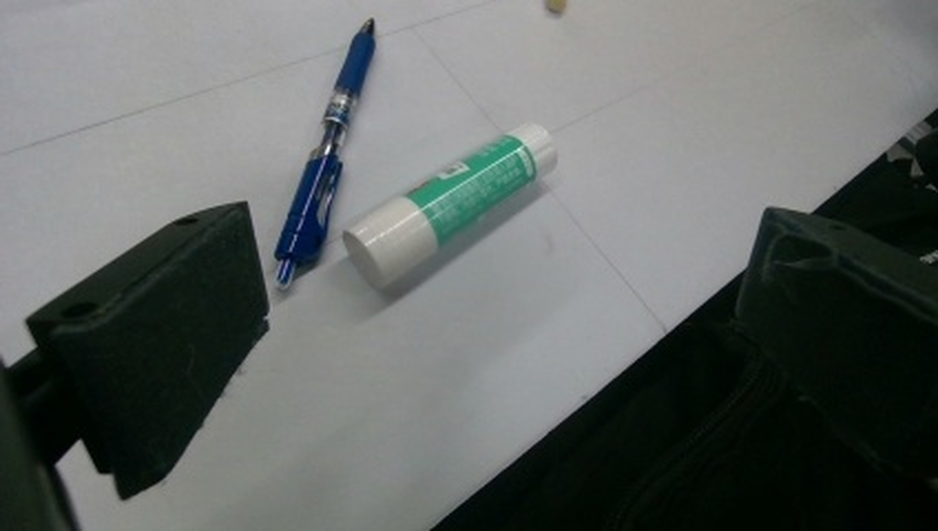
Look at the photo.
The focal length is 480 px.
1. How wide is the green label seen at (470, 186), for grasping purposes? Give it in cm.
2.2 cm, roughly.
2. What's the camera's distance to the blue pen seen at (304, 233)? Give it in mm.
Depth: 179 mm.
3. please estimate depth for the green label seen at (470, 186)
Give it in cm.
Depth: 18.5 cm.
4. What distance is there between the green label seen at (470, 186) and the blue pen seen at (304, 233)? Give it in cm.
Estimated: 6.5 cm.
